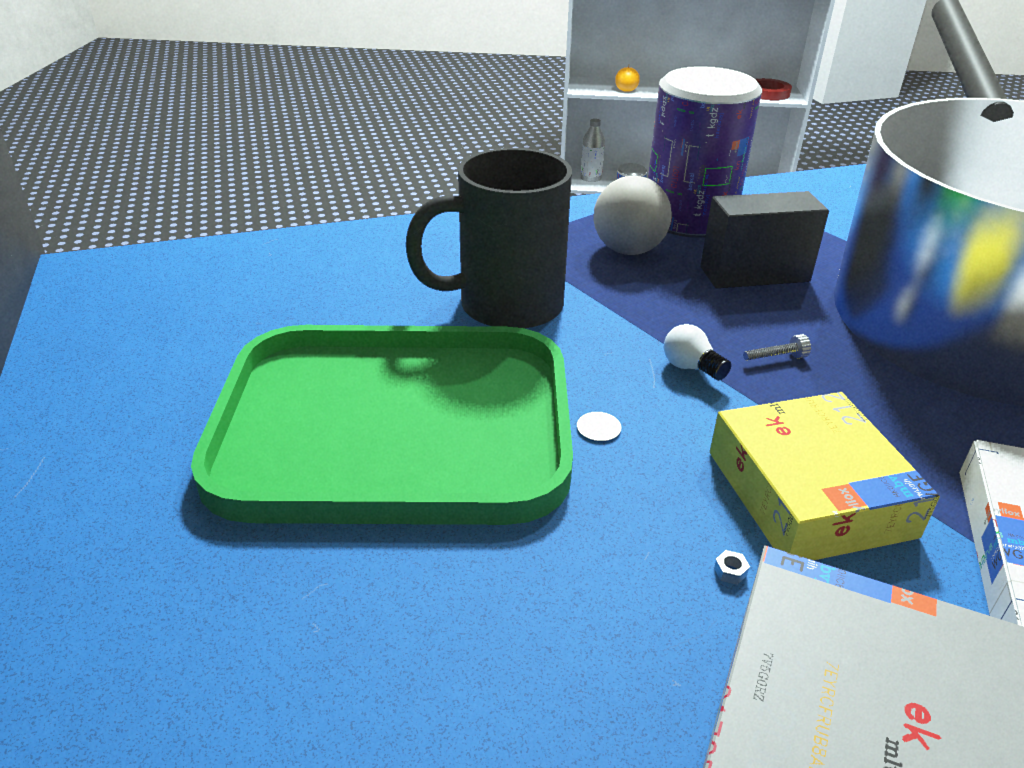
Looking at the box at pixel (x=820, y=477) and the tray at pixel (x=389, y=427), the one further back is the tray.
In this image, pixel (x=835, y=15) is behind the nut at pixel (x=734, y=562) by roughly ninety-eight inches.
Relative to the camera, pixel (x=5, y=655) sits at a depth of thirteen inches.
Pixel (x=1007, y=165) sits twenty-three inches from the camera.
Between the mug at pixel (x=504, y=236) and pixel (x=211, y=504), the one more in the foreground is pixel (x=211, y=504).
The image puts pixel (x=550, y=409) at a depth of eighteen inches.
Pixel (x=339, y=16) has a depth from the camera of one hundred thirty-six inches.
